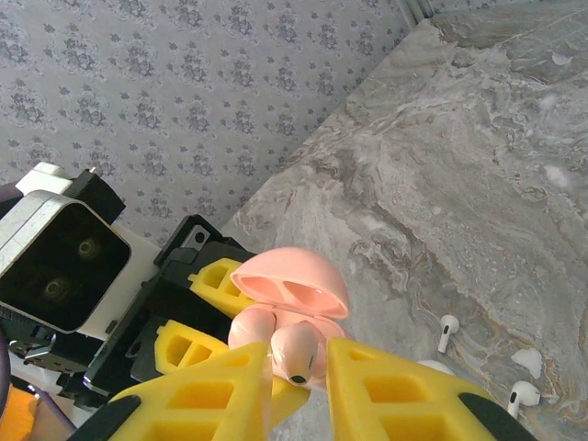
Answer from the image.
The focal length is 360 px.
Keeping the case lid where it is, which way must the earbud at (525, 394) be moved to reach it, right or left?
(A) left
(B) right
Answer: (A) left
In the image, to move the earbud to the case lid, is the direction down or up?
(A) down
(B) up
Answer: (B) up
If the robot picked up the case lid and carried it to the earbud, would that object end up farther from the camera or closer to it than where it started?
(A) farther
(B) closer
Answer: (A) farther
